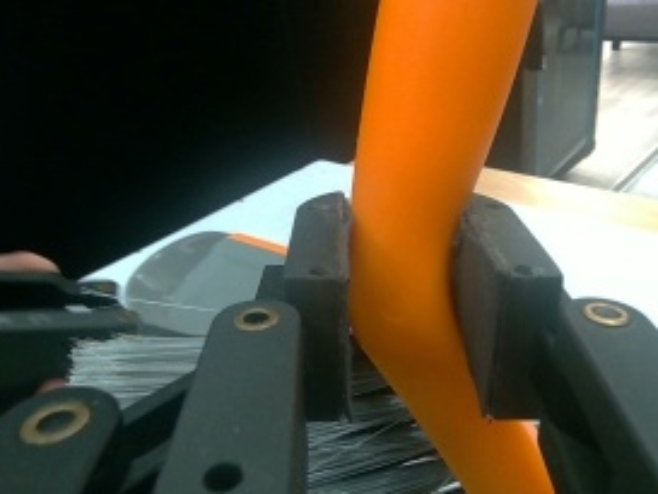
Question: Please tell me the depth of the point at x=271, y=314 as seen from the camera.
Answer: 0.073 metres

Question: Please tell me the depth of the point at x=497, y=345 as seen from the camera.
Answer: 0.077 metres

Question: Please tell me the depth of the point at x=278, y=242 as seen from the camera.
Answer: 0.489 metres

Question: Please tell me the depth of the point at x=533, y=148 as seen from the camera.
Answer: 1.606 metres

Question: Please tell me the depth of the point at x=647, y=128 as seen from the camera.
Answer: 2.259 metres

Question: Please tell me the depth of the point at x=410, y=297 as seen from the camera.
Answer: 0.091 metres

